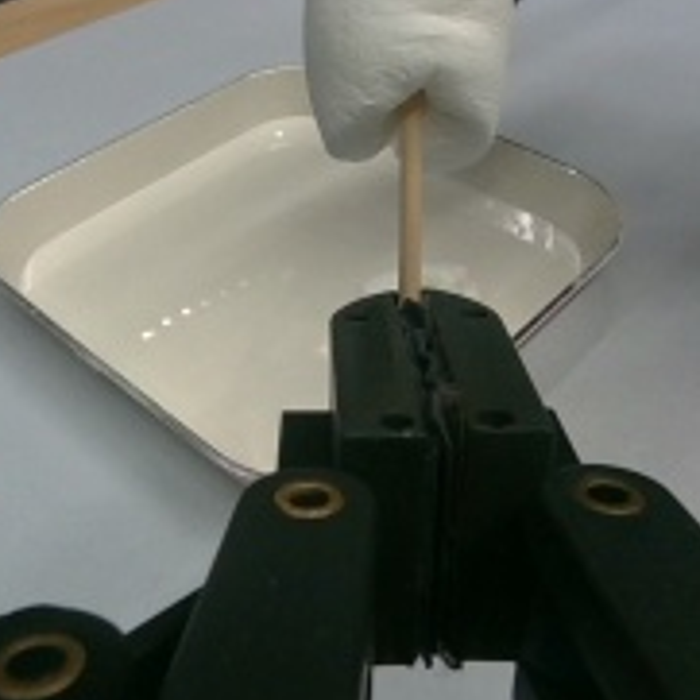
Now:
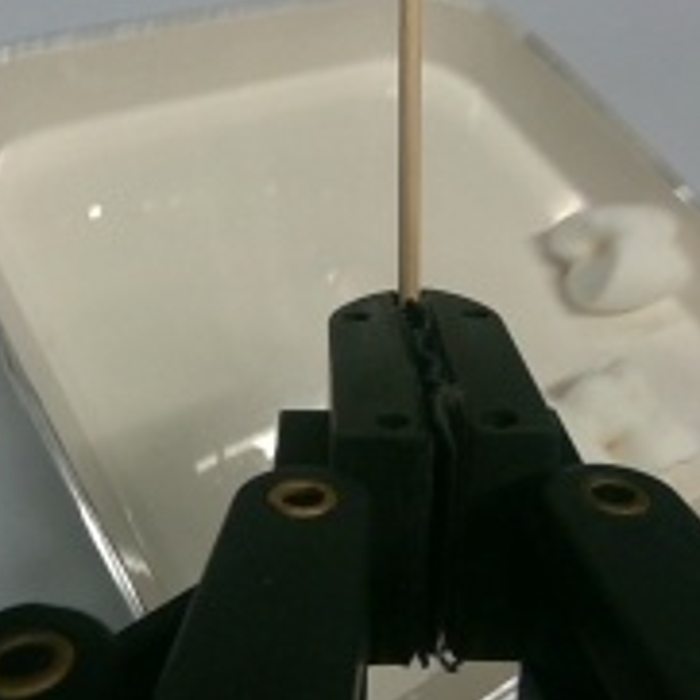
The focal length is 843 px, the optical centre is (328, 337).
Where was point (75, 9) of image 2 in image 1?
[47, 162]
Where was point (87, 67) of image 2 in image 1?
[69, 187]
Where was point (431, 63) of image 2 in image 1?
[296, 114]
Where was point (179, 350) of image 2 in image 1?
[185, 327]
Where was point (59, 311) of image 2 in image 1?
[103, 330]
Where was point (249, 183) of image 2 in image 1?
[197, 224]
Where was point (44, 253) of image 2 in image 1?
[81, 303]
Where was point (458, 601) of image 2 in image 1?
on the gripper
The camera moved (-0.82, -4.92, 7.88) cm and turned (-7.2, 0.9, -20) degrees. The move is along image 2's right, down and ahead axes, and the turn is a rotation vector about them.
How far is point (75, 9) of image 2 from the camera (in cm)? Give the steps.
Same point in image 1: (47, 162)
Lens distortion: small
Without the rotation = (47, 162) rotated by (7.2, -0.9, 20) degrees = (120, -45)
Disparity in y = -45 − 9 = -54 px
Pixels from centre = -45 − 337 = -382 px
Depth = (focal length × move down − pixels from centre × move ahead) ÷ disparity = (843 × (-4.92) − (-382) × 7.88) ÷ (-54) = (-4147.56 − (-3010.16)) ÷ (-54) = -1137.4 ÷ (-54) = 21.1 cm
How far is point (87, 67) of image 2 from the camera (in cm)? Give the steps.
Same point in image 1: (69, 187)
Lens distortion: small
Without the rotation = (69, 187) rotated by (7.2, -0.9, 20) degrees = (133, -11)
Disparity in y = -11 − 67 = -78 px
Pixels from centre = -11 − 337 = -348 px
Depth = (focal length × move down − pixels from centre × move ahead) ÷ disparity = (843 × (-4.92) − (-348) × 7.88) ÷ (-78) = (-4147.56 − (-2742.24)) ÷ (-78) = -1405.32 ÷ (-78) = 18.0 cm
